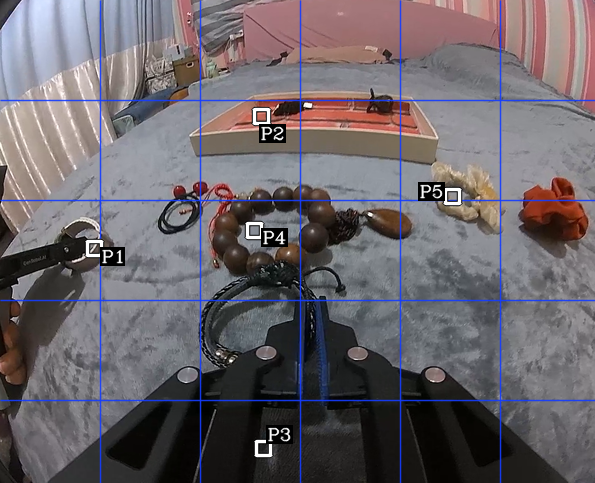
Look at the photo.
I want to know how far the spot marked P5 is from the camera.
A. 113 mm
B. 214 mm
B. 214 mm
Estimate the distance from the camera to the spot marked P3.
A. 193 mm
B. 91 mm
B. 91 mm
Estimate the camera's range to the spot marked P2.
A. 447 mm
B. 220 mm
A. 447 mm
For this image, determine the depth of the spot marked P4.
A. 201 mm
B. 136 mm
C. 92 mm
A. 201 mm
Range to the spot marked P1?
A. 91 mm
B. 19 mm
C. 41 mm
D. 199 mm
D. 199 mm
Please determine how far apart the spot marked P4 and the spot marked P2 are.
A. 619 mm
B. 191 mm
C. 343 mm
C. 343 mm
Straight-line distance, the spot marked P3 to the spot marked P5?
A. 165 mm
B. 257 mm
B. 257 mm
